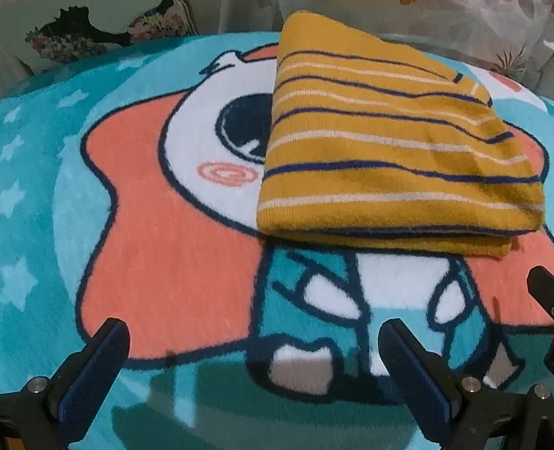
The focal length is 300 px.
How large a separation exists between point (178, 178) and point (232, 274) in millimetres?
95

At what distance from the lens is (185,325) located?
17.1 centimetres

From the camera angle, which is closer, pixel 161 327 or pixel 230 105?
pixel 161 327

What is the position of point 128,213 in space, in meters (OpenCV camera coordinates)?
(-0.117, -0.010, 0.212)

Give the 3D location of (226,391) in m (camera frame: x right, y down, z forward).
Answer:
(-0.028, 0.097, 0.151)

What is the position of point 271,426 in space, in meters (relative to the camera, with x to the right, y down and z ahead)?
(-0.001, 0.115, 0.140)

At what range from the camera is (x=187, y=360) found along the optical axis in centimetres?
16.0

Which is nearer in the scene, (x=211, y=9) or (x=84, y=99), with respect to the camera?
(x=84, y=99)

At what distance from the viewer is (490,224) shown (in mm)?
160

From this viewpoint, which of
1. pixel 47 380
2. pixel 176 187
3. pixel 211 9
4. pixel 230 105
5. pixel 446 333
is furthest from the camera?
pixel 211 9

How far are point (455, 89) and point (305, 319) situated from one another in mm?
219

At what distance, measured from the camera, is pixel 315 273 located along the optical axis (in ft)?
0.612

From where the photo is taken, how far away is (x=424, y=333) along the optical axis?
16.4 centimetres

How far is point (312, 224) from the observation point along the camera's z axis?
0.171 metres

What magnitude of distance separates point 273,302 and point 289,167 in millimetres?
83

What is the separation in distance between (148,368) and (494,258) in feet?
0.864

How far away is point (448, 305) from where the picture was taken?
0.172 m

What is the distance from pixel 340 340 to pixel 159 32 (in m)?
0.454

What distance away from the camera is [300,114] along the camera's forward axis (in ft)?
0.607

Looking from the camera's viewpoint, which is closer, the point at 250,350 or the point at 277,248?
the point at 250,350

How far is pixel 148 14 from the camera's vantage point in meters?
0.307

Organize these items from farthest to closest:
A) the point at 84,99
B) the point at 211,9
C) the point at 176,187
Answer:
1. the point at 211,9
2. the point at 84,99
3. the point at 176,187

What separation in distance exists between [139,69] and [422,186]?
36.3cm
